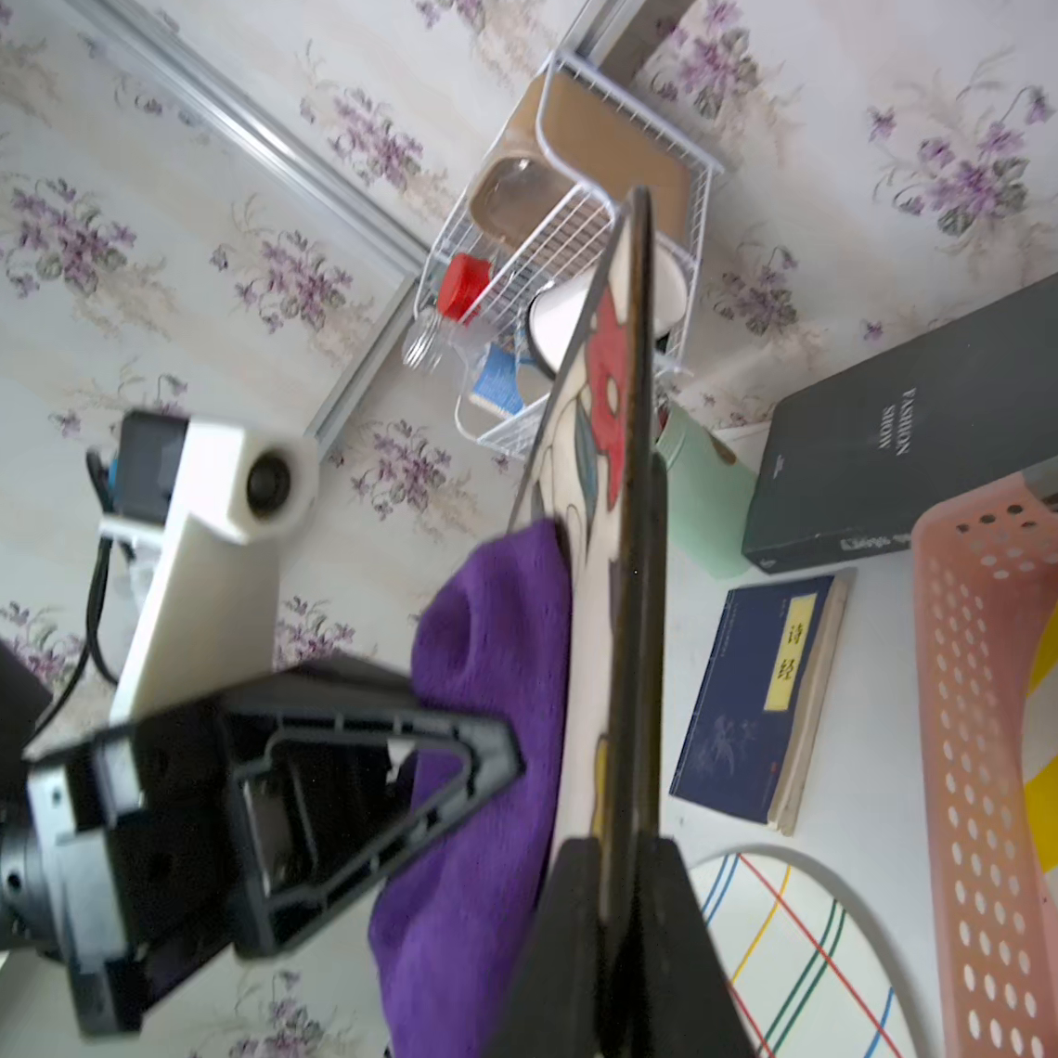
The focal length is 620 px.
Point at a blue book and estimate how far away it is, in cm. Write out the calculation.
Pixel: (757, 714)
Edges: (730, 815), (784, 582)
Apparent span = sqrt((784 - 730)**2 + (815 - 582)**2) = 239 px
True span ~ 18.5 cm
Distance from the camera = focal length * true span / apparent span = 620 * 18.5 / 239 = 48.0 cm
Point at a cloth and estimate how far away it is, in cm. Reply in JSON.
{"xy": [491, 644], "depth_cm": 16.9}
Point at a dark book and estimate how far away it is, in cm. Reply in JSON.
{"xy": [967, 405], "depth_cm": 45.3}
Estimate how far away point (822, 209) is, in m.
0.532
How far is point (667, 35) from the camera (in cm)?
47.4
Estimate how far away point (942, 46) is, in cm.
40.8
